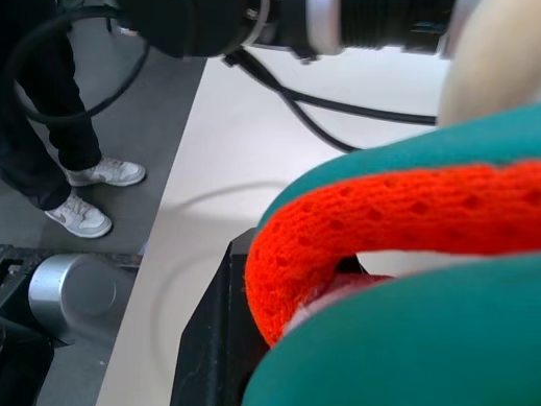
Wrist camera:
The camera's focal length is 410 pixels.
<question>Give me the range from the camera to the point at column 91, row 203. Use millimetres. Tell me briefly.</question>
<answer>Maybe 1197 mm.</answer>
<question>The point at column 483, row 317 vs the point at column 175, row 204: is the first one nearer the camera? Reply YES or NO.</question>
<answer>YES</answer>
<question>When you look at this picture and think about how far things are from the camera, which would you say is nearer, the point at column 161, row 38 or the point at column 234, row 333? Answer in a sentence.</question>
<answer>It's the point at column 234, row 333.</answer>
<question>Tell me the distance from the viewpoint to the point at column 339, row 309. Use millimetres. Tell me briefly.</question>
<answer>Around 54 mm.</answer>
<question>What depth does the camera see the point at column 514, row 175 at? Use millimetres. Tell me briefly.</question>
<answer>Close to 47 mm.</answer>
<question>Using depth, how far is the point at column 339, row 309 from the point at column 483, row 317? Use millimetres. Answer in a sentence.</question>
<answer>It's about 16 mm.</answer>
